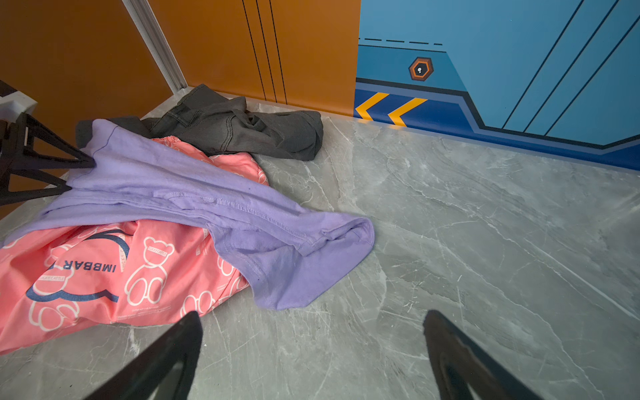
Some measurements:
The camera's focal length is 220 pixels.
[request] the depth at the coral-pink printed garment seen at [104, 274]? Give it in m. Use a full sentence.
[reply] The picture puts the coral-pink printed garment seen at [104, 274] at a depth of 0.251 m.
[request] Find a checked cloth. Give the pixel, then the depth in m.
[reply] I don't see the checked cloth anywhere in the frame.
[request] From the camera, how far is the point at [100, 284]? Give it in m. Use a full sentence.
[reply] From the lens, the point at [100, 284] is about 0.247 m away.
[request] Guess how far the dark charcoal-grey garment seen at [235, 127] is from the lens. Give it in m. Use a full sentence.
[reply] The scene depth at the dark charcoal-grey garment seen at [235, 127] is 0.441 m.
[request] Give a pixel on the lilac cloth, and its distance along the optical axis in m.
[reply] [174, 187], 0.299 m
